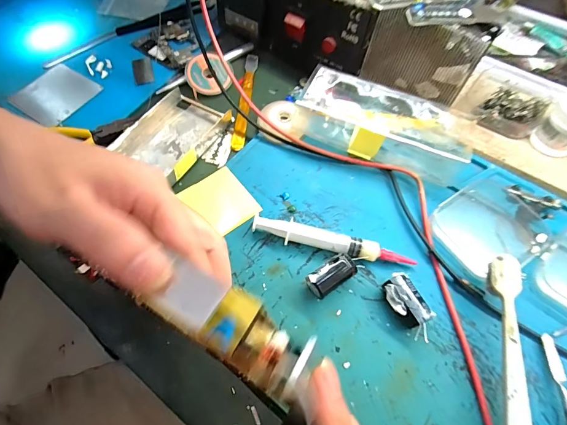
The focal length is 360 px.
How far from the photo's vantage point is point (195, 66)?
334 mm

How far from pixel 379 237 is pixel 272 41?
213 mm

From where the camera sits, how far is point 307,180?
29.6 centimetres

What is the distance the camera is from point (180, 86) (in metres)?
0.343

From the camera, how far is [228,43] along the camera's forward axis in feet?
1.260

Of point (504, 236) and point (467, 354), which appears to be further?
point (504, 236)

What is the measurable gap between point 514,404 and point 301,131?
0.229 metres

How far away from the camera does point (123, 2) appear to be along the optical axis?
1.316 ft

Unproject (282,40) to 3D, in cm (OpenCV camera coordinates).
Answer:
(-0.2, -16.2, 33.8)

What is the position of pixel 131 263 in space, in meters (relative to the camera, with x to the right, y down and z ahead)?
(-0.061, 0.020, 0.137)

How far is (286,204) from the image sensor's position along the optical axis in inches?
11.17

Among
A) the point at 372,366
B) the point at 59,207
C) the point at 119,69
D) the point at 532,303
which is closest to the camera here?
the point at 59,207

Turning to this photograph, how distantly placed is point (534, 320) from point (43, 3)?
57.2 cm

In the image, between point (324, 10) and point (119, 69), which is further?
point (119, 69)

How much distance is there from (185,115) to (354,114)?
0.504 ft

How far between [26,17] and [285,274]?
0.426 metres

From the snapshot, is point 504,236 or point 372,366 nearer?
point 372,366

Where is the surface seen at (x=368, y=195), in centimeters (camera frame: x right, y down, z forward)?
(6.6, -1.3, 29.2)

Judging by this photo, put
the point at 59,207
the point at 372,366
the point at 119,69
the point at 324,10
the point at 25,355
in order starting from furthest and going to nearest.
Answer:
1. the point at 25,355
2. the point at 119,69
3. the point at 324,10
4. the point at 372,366
5. the point at 59,207

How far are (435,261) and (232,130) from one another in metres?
0.196

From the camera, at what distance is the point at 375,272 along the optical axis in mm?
260

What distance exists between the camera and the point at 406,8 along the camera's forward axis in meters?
0.267

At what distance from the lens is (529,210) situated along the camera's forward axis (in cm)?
28.6
